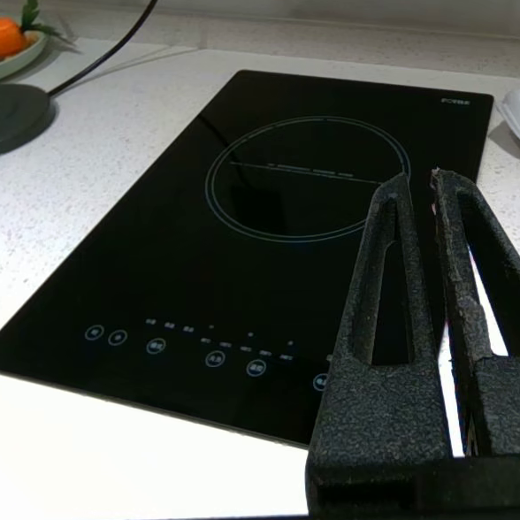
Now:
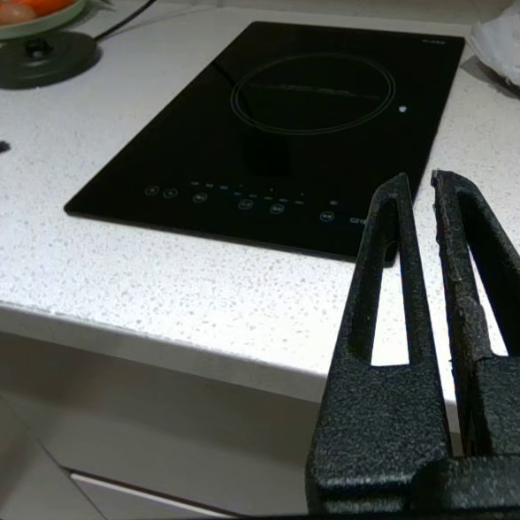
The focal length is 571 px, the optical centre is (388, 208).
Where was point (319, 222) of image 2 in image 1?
[313, 392]
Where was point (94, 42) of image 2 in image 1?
[48, 97]
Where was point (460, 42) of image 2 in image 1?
[487, 102]
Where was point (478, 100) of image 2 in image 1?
[515, 187]
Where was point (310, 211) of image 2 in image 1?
[301, 375]
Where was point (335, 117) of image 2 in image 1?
[335, 214]
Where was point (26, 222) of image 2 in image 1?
out of view
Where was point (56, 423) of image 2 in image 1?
out of view
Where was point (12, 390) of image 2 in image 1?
out of view
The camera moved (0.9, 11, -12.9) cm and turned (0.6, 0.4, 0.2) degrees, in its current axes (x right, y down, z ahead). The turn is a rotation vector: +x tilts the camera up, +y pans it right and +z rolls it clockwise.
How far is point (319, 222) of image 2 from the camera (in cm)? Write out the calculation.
Same point in image 1: (313, 392)
Lens distortion: small
Corrected for the turn = (313, 392) rotated by (-0.6, -0.4, -0.2) degrees = (309, 399)
Parallax in y = 399 − 222 = 177 px
Pixels from centre = 399 − 208 = 191 px
Depth = (focal length × move down − pixels from centre × move ahead) ÷ parallax = (571 × 11 − 191 × (-12.9)) ÷ 177 = (6281 − (-2463.9)) ÷ 177 = 8744.9 ÷ 177 = 49.4 cm
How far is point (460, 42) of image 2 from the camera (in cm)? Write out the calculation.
Same point in image 1: (487, 102)
Lens distortion: small
Corrected for the turn = (487, 102) rotated by (-0.6, -0.4, -0.2) degrees = (482, 108)
Parallax in y = 108 − 42 = 66 px
Pixels from centre = 108 − 208 = -100 px
Depth = (focal length × move down − pixels from centre × move ahead) ÷ parallax = (571 × 11 − (-100) × (-12.9)) ÷ 66 = (6281 − 1290) ÷ 66 = 4991 ÷ 66 = 75.6 cm
